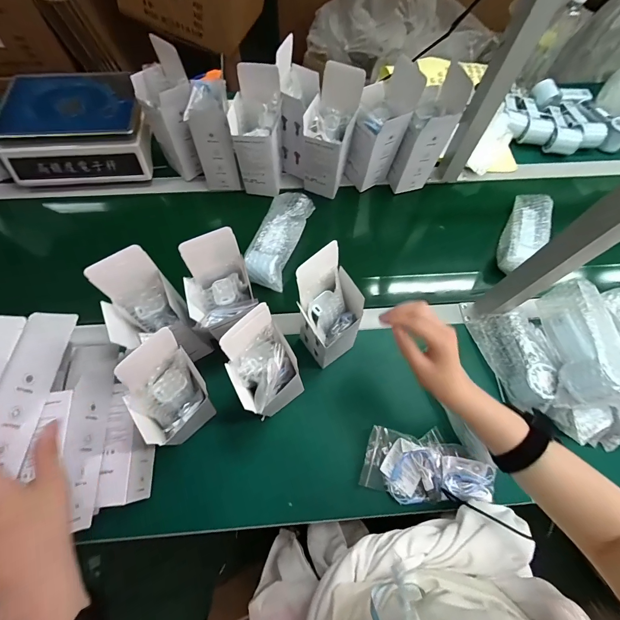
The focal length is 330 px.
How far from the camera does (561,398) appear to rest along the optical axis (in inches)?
19.87

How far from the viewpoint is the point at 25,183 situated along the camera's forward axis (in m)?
0.693

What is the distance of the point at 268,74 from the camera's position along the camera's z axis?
540mm

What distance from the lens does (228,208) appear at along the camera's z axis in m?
0.764

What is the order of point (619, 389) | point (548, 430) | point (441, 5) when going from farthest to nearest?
point (441, 5)
point (619, 389)
point (548, 430)

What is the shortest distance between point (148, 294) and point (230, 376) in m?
0.160

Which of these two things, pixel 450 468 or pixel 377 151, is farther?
pixel 377 151

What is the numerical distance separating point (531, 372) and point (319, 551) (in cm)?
43.7

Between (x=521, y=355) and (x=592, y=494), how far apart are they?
10.58 inches

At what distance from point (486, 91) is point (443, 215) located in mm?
329

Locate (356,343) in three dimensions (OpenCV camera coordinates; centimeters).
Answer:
(8.4, 6.0, 59.7)

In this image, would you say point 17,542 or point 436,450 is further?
point 436,450

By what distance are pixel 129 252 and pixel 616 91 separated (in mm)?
1102

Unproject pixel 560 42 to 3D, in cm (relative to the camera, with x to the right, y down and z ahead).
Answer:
(59.5, -63.8, 77.1)

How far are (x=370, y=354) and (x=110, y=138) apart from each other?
26.42 inches

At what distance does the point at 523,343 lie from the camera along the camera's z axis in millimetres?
559

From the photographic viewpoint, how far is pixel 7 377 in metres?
0.365

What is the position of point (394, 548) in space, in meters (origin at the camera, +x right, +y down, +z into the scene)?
(0.099, 0.282, 0.394)

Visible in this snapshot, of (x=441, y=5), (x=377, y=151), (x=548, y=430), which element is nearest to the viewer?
(x=548, y=430)

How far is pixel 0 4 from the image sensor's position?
3.254 ft

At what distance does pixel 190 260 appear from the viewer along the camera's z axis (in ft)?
1.352

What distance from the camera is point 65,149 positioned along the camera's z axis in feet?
2.122
